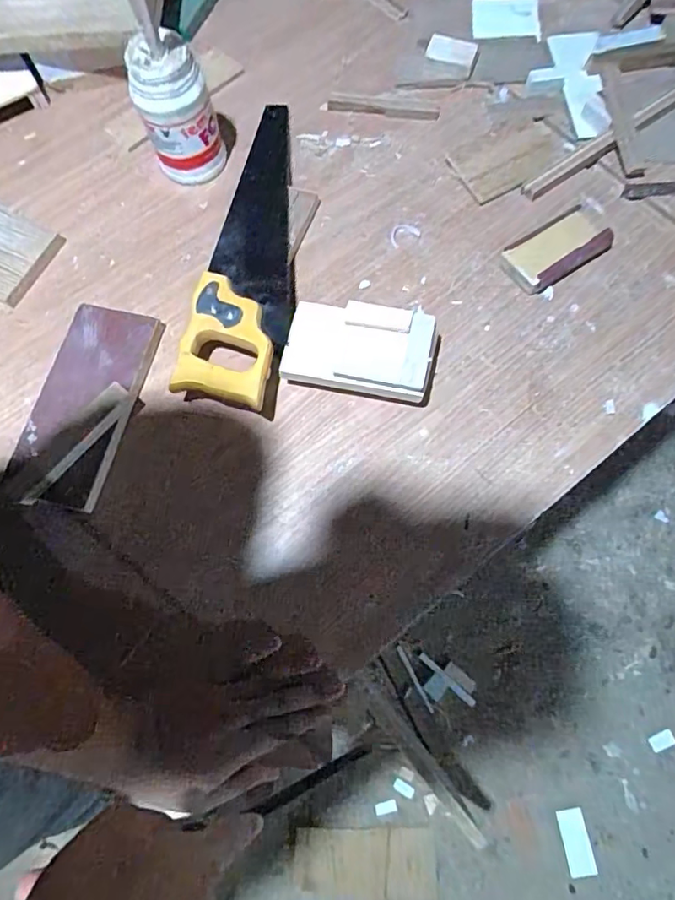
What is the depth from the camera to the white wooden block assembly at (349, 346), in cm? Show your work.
Opposite edges: (288, 334), (433, 361)
Real size across the line of sight: about 14.7 cm
Apparent size = sqrt((433 - 288)^2 + (361 - 334)^2) = 147 px
Focal length: about 550 px
Depth = focal length * real size / apparent size = 550 * 14.7 / 147 = 55.0 cm
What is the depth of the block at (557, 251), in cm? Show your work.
Opposite edges: (516, 282), (608, 228)
Real size across the line of sight: about 11.5 cm
Apparent size = sqrt((608 - 516)^2 + (282 - 228)^2) = 107 px
Depth = focal length * real size / apparent size = 550 * 11.5 / 107 = 59.1 cm
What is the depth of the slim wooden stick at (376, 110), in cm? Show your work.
Opposite edges: (326, 104), (439, 116)
Real size across the line of sight: about 14.2 cm
Apparent size = sqrt((439 - 326)^2 + (116 - 104)^2) = 114 px
Depth = focal length * real size / apparent size = 550 * 14.2 / 114 = 68.5 cm
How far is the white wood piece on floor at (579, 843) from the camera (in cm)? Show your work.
Opposite edges: (568, 808), (585, 877)
Real size across the line of sight: about 13.7 cm
Apparent size = sqrt((585 - 568)^2 + (877 - 808)^2) = 71 px
Depth = focal length * real size / apparent size = 550 * 13.7 / 71 = 106.1 cm
